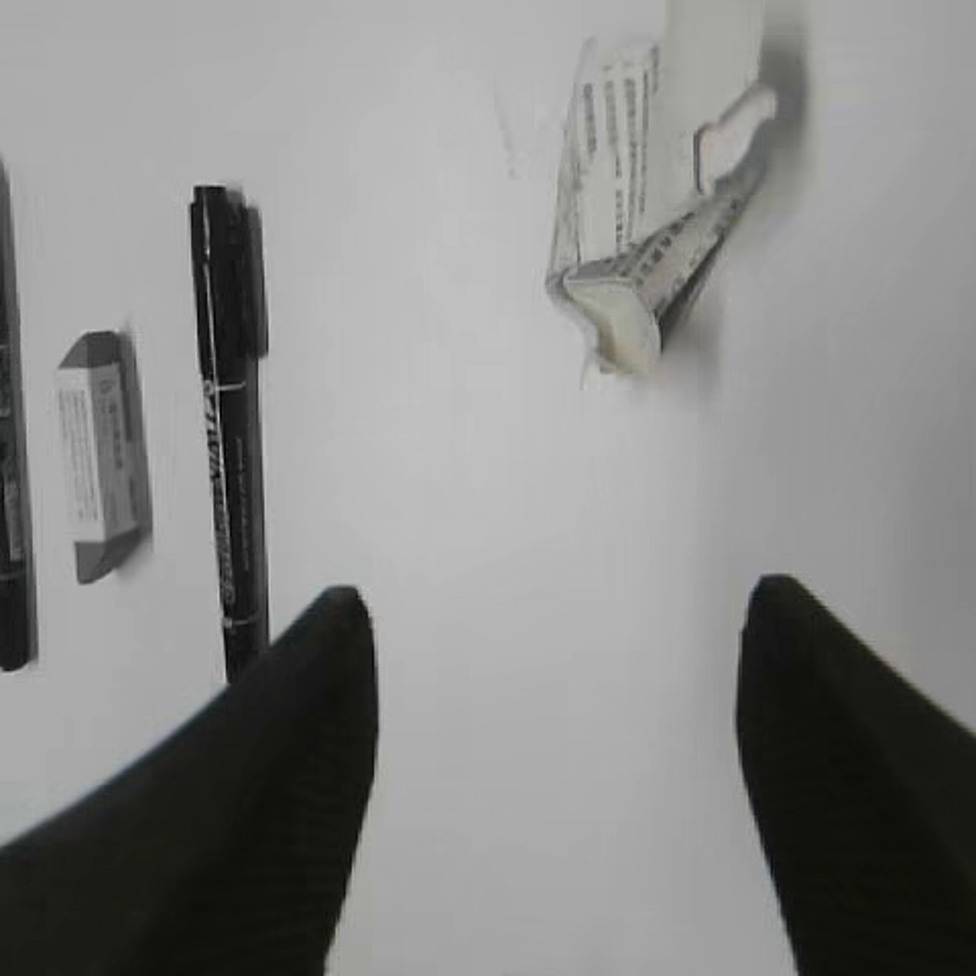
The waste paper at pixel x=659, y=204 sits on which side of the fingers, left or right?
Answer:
right
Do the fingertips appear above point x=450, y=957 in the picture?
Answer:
yes
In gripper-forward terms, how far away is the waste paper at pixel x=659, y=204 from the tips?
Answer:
4.9 inches
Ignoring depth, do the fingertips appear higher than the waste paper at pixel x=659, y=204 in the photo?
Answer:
no
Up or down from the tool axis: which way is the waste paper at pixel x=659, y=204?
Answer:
up
